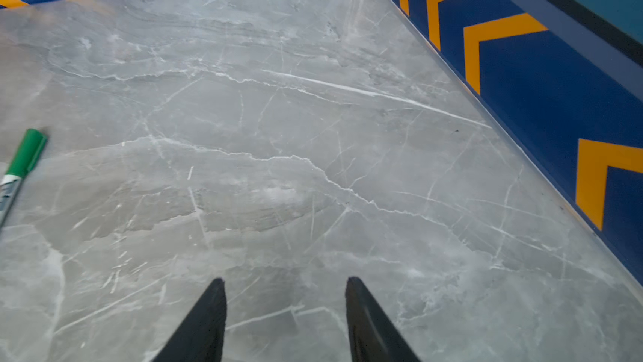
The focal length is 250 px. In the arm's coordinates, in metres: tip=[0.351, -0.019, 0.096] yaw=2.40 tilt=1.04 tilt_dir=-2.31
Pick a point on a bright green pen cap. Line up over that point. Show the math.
Bright green pen cap: pixel (32, 144)
Where the gripper would land: (287, 305)
Offset right in the image ≈ -0.221 m
Offset up in the image ≈ 0.109 m
Image right, in the arm's axes = (cos(yaw), sin(yaw)) = (cos(2.40), sin(2.40)) = (-0.737, 0.675)
Image up, in the arm's axes = (-sin(yaw), cos(yaw)) = (-0.675, -0.737)
Move = offset right × image right + offset up × image up = -0.221 × (-0.737, 0.675) + 0.109 × (-0.675, -0.737) = (0.089, -0.230) m
New position = tip + move = (0.351, -0.019) + (0.089, -0.230) = (0.440, -0.249) m
Distance to move = √(0.089² + (-0.230)²) = 0.247 m
Lined up already (within 0.02 m)? 0.247 ≥ 0.02, so no
